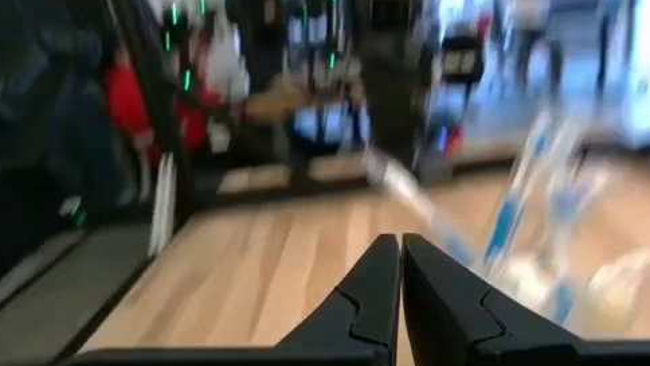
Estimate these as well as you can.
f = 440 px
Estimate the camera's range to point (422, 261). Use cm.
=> 8.6 centimeters
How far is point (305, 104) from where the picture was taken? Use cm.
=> 167.8 centimeters
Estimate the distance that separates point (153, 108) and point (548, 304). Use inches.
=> 24.2 inches
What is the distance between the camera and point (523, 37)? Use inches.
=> 151.9 inches
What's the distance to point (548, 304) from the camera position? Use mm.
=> 264 millimeters
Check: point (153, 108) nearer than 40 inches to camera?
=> Yes
